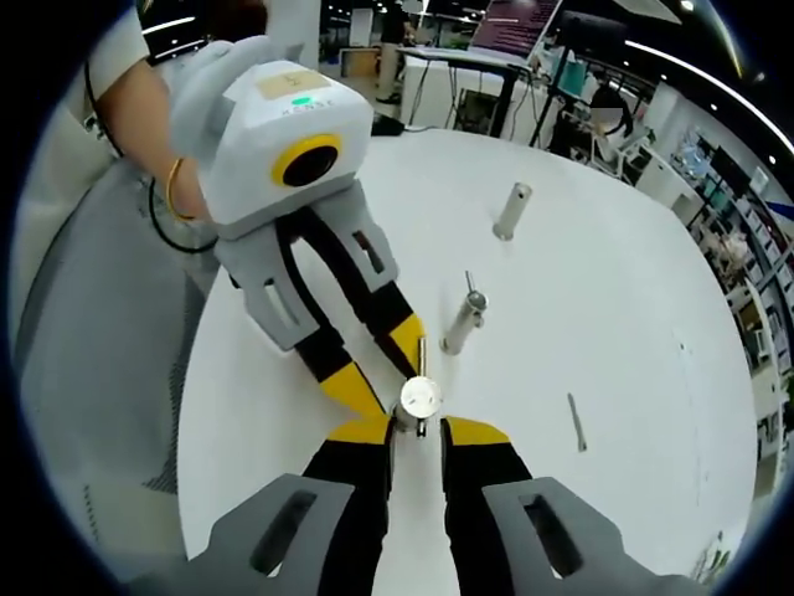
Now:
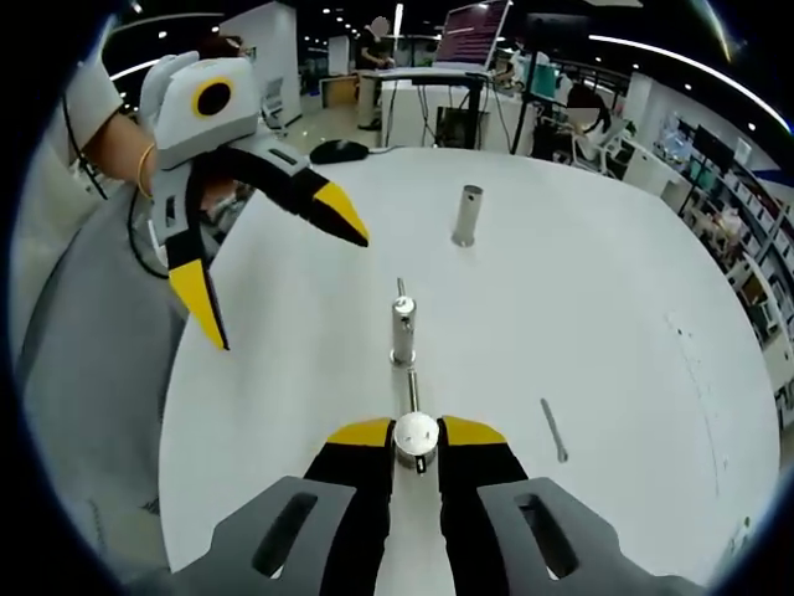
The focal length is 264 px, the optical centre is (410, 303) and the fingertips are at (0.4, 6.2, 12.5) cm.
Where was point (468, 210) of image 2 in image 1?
[514, 207]
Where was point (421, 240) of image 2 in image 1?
[464, 228]
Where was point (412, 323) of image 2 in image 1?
[481, 317]
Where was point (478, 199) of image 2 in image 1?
[526, 198]
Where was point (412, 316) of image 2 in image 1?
[482, 310]
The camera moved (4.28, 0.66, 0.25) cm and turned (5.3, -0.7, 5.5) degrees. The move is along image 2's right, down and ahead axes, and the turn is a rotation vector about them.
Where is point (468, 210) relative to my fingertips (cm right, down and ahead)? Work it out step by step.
Match in image 1: (514, 207)
Lens distortion: too large to triangulate
Depth by eye ≈ 24.0 cm
Right of the camera ≈ 5.6 cm
Down from the camera ≈ -9.0 cm
Offset = (right, down, depth) − fingertips = (5.6, -9.0, 24.0) − (0.4, 6.2, 12.5) = (5.2, -15.2, 11.5) cm
If I closed now, would that point be between the fingertips? no
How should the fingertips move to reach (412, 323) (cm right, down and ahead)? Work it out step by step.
Match in image 1: (481, 317)
Lens distortion: small
Without the rotation = (481, 317) rotated by (-5.3, 0.7, -5.5) degrees = (487, 335)
Disparity in x = 487 − 412 = 75 px
Pixels from centre = 487 − 410 = 77 px
Depth = (focal length × move right − pixels from centre × move ahead) ÷ disparity = (264 × 4.28 − 77 × 0.25) ÷ 75 = (1129.92 − 19.25) ÷ 75 = 1110.67 ÷ 75 = 14.8 cm
Right of the camera = (x − centre x) × depth ÷ focal length = (412 − 410) × 14.8 ÷ 264 = 0.1 cm
Down from the camera = (y − centre y) × depth ÷ focal length = (323 − 303) × 14.8 ÷ 264 = 1.1 cm
Offset = (right, down, depth) − fingertips = (0.1, 1.1, 14.8) − (0.4, 6.2, 12.5) = (-0.3, -5.1, 2.3) cm
If I closed now, would that point be between the fingertips? no
